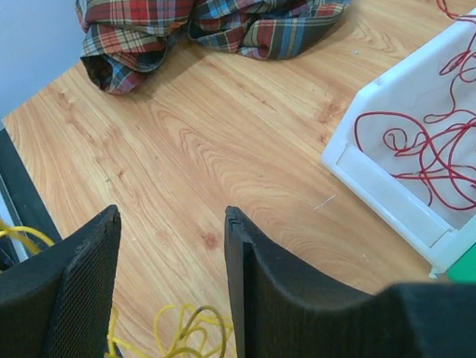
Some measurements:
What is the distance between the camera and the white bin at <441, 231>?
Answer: 26 cm.
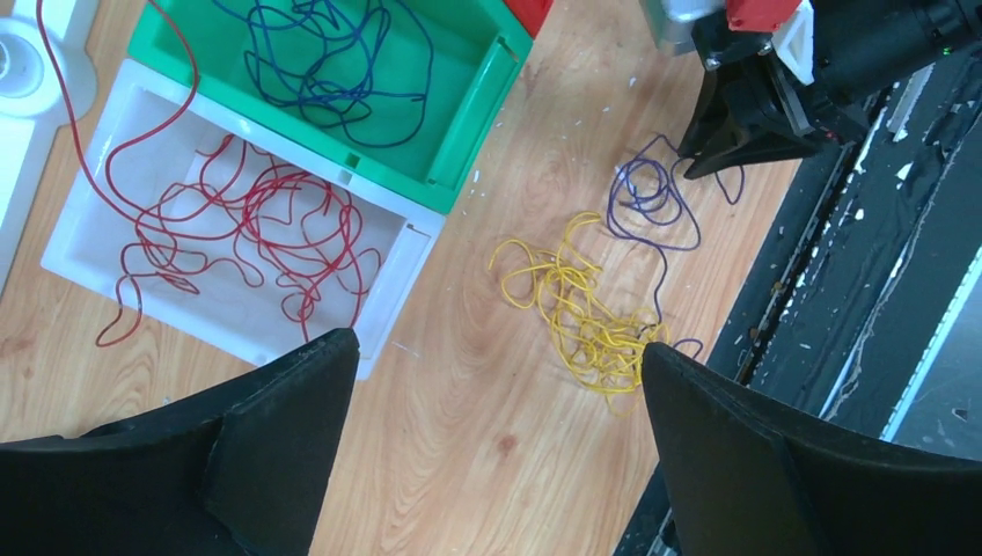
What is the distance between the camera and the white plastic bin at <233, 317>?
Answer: 29 cm.
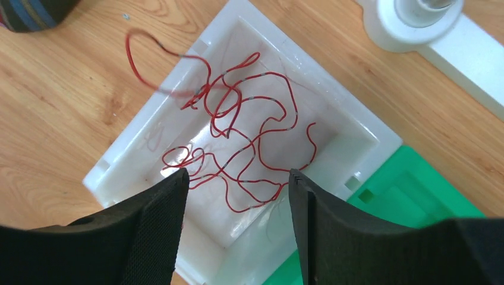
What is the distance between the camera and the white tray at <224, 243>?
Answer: 23 cm.
